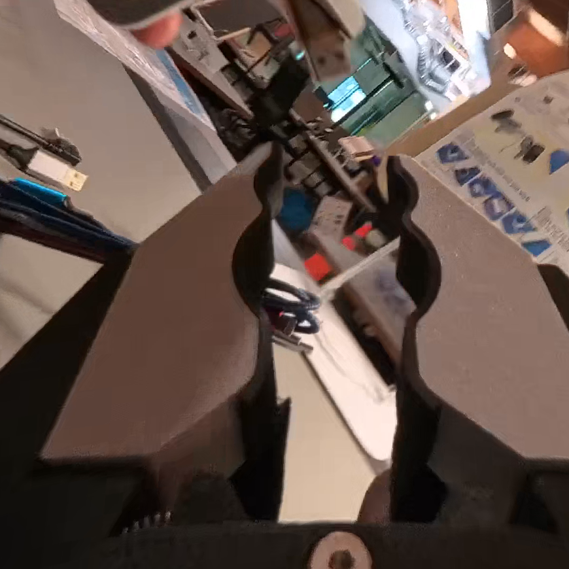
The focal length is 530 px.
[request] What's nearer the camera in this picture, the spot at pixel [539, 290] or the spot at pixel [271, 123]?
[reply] The spot at pixel [539, 290].
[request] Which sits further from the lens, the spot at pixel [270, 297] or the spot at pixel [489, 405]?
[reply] The spot at pixel [270, 297].
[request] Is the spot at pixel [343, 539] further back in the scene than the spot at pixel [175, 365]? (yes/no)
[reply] No.
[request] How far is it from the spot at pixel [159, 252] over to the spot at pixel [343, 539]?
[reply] 2.4 inches.
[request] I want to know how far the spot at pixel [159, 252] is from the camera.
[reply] 3.9 inches.
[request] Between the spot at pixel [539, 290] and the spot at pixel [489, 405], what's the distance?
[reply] 1.1 inches.
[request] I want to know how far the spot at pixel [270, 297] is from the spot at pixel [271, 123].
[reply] 165.2 inches.
